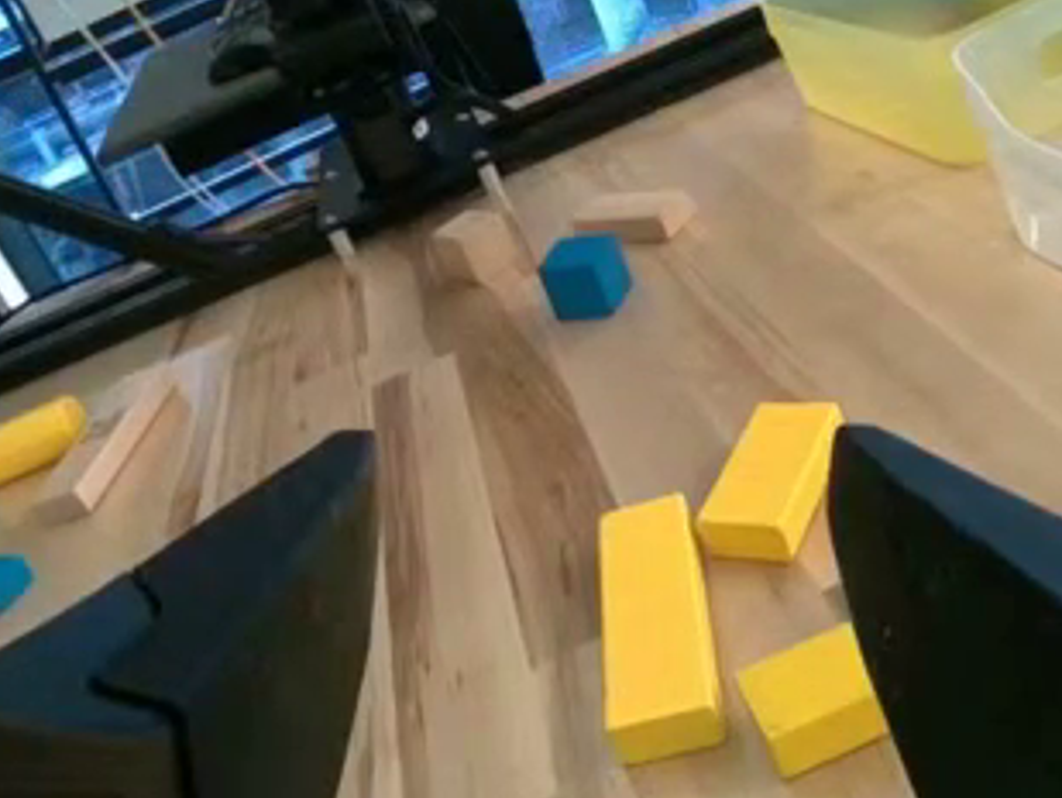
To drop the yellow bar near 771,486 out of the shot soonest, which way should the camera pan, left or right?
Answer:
left
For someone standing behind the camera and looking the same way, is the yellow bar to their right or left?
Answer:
right
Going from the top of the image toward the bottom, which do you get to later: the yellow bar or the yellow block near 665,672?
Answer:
the yellow block
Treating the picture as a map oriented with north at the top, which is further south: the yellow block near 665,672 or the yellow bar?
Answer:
the yellow block
